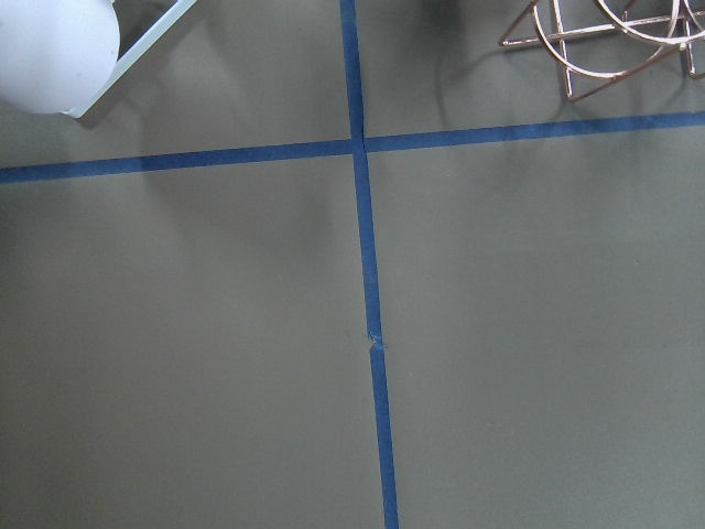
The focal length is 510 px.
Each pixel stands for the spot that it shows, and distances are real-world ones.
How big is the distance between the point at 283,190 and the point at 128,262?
116mm

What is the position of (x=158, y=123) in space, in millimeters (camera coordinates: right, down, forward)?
(-129, -95, 340)

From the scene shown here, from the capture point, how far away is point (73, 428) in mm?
354

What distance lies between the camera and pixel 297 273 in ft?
1.158

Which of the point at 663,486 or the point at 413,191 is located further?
the point at 663,486

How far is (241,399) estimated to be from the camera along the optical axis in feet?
1.176

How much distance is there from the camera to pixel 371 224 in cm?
35.2

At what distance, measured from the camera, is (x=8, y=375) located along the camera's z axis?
1.145 ft

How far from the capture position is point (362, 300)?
14.04 inches

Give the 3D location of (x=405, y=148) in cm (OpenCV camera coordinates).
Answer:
(3.6, -8.1, 34.9)

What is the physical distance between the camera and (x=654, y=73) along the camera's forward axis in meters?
0.353

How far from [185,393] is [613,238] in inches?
12.55

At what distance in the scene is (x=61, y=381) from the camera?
35.1 centimetres

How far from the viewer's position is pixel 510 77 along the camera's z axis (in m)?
0.348

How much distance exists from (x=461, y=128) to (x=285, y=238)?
14.1 cm

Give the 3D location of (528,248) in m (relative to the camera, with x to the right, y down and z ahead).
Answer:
(0.123, -0.013, 0.359)

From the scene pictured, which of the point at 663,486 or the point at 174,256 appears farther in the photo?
the point at 663,486

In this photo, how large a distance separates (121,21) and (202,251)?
158mm

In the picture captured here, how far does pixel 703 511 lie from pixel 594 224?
23.6 cm

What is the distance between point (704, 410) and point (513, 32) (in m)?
0.306
